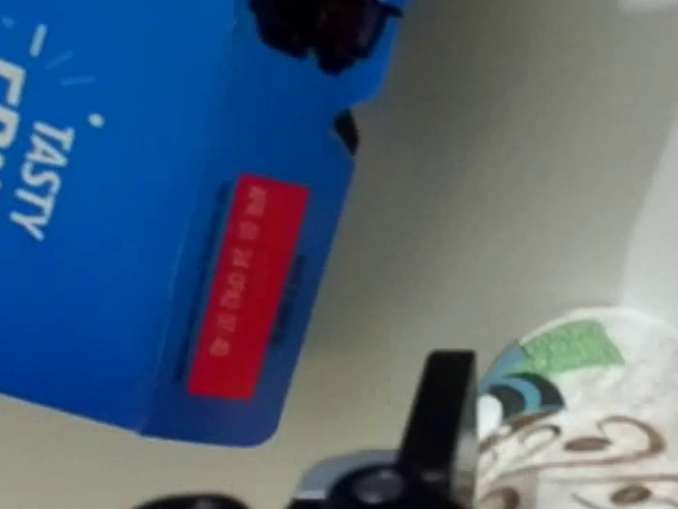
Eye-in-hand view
1. I'm wondering how far the white paper cup at x=617, y=476 is from the point at x=378, y=79.
8.2cm
2. Which is nearest the camera out of the white paper cup at x=617, y=476 and the blue snack box at x=113, y=129?
The white paper cup
3. Is the point at x=161, y=2 or the point at x=496, y=73 the nearer one?
The point at x=161, y=2
4. Distance between the blue snack box at x=113, y=129 and the point at x=496, y=73 please
8.1cm
5. So how far away from us is the point at x=302, y=140 in this picture?
19.5cm
6. Given the point at x=624, y=120 and the point at x=378, y=79, return the one closer to the camera.
The point at x=378, y=79
7. Camera distance of the point at x=122, y=277?
21.0cm
